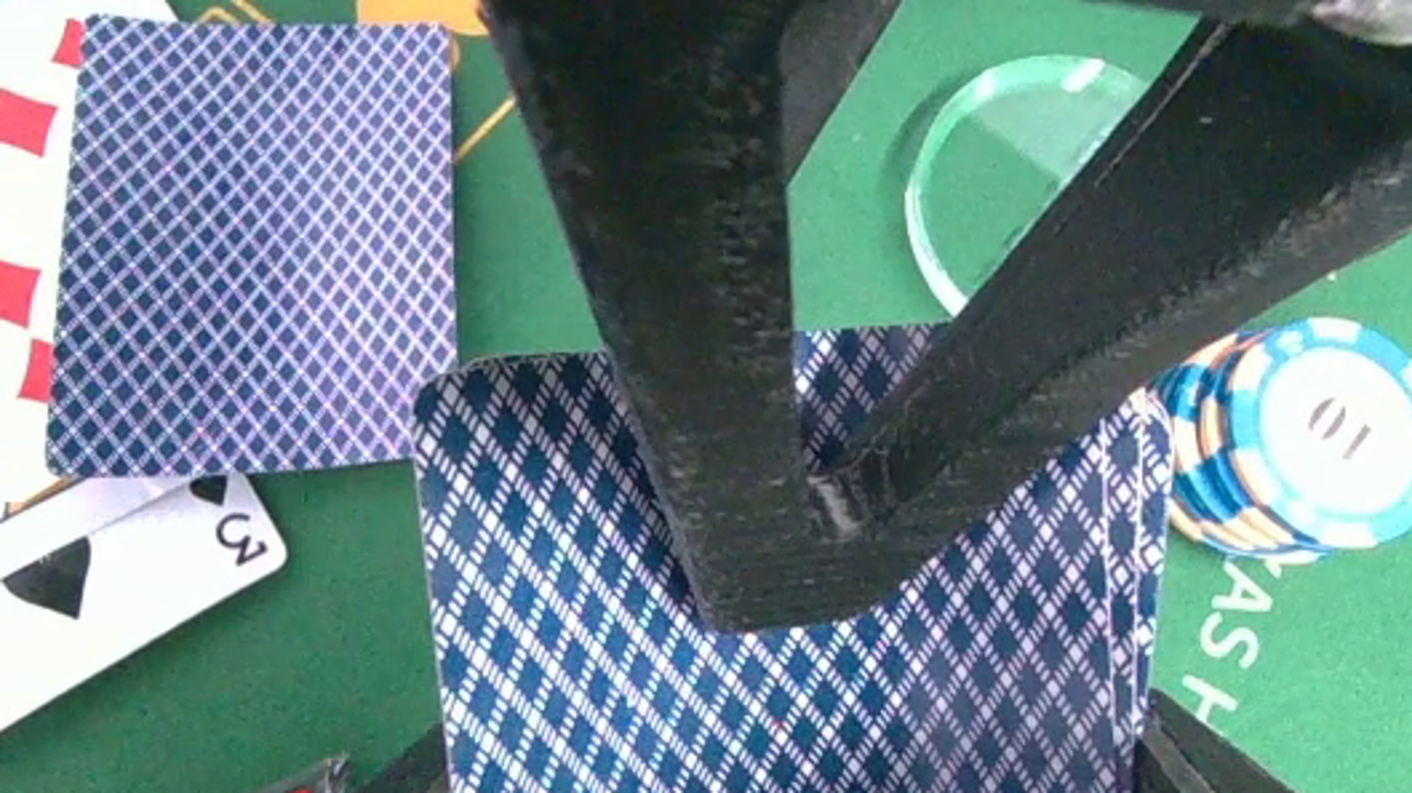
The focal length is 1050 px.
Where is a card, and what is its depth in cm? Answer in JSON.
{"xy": [108, 594], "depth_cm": 16.3}
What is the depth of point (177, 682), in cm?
16.6
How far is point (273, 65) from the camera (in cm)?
18.9
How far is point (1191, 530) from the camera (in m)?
0.18
